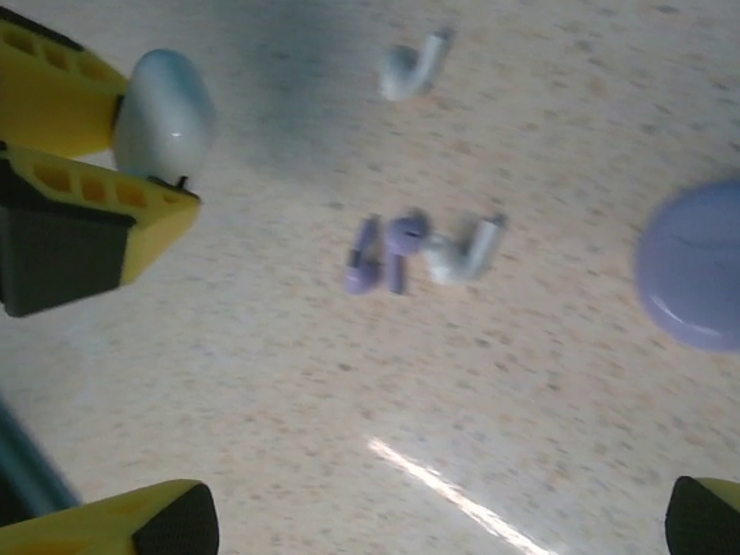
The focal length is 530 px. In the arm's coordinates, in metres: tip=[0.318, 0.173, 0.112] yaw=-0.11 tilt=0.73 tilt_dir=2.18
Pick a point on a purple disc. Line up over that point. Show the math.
Purple disc: at (731, 264)
Where the gripper would land: (594, 424)
Error right in the image: about 0.045 m
Error up in the image: about 0.049 m
Image right, in the arm's axes = (cos(yaw), sin(yaw)) = (cos(-0.11), sin(-0.11)) = (0.994, -0.110)
Image up, in the arm's axes = (-sin(yaw), cos(yaw)) = (0.110, 0.994)
Move = error right * image right + error up * image up = 0.045 * (0.994, -0.110) + 0.049 * (0.110, 0.994) = (0.050, 0.044) m
New position = tip + move = (0.318, 0.173) + (0.050, 0.044) = (0.368, 0.217) m
Distance to move = sqrt(0.050^2 + 0.044^2) = 0.067 m
Lined up before the move (within 0.02 m)? 0.067 >= 0.02, so no
